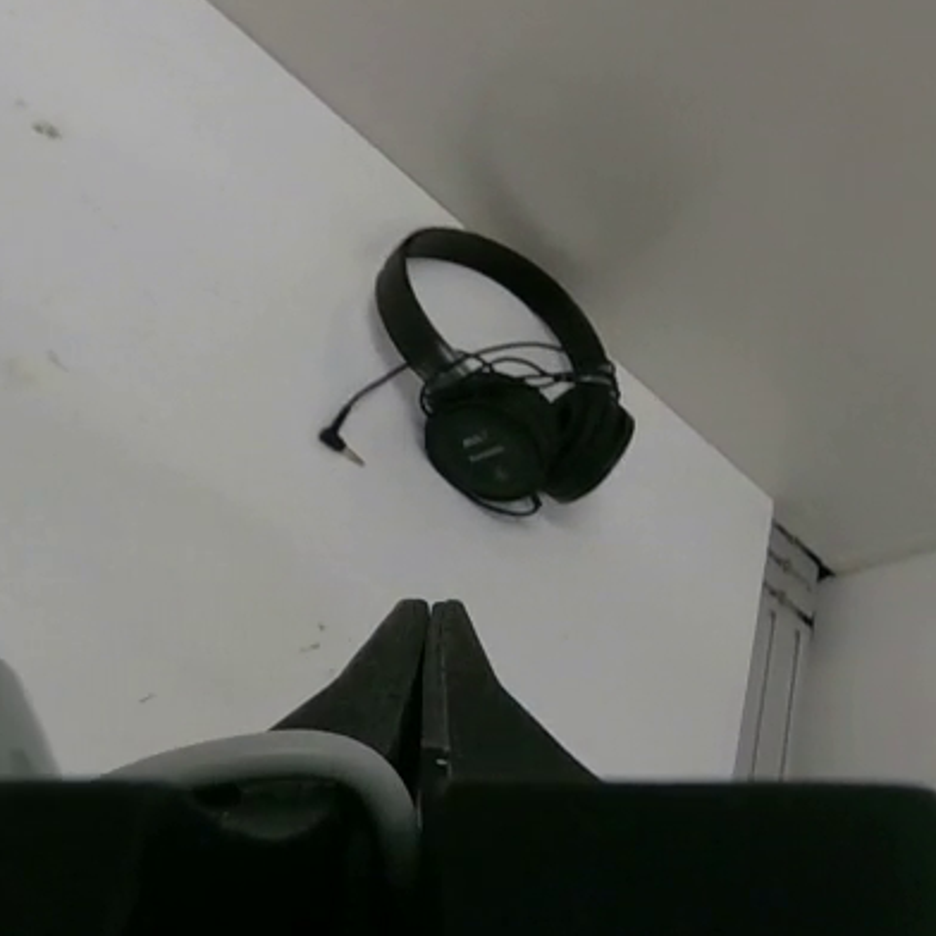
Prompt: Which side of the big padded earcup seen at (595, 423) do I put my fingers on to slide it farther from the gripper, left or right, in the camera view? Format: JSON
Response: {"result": "left"}

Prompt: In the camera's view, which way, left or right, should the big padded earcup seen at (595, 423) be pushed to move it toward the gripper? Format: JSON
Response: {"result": "left"}

